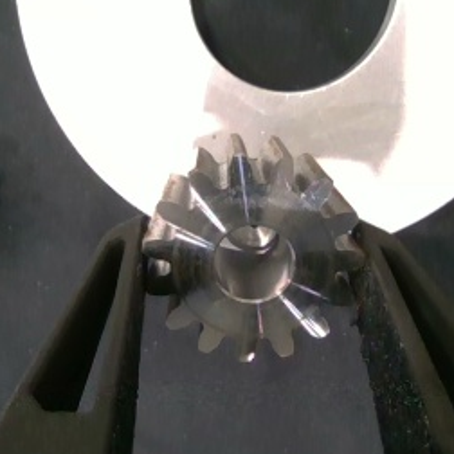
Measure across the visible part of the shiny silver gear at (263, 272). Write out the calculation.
True span: about 4.0 cm
Edges: (225, 160), (291, 353)
Apparent span = sqrt((291 - 225)^2 + (353 - 160)^2) = 204 px
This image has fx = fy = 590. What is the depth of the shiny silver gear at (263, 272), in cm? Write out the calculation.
Depth = focal length * true span / apparent span = 590 * 4.0 / 204 = 11.6 cm
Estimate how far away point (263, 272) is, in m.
0.112
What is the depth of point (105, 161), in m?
0.158
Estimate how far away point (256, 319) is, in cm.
11.4
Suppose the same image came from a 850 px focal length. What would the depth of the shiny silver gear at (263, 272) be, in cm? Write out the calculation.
Depth = focal length * true span / apparent span = 850 * 4.0 / 204 = 16.7 cm
